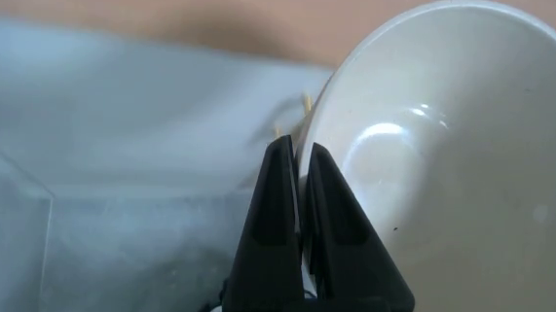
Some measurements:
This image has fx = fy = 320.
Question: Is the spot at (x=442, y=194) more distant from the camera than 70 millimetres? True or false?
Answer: True.

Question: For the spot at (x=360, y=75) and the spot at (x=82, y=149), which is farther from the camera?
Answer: The spot at (x=82, y=149).

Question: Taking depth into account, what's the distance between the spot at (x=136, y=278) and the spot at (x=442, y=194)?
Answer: 837 millimetres.

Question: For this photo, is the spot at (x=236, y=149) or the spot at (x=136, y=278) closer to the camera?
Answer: The spot at (x=236, y=149).

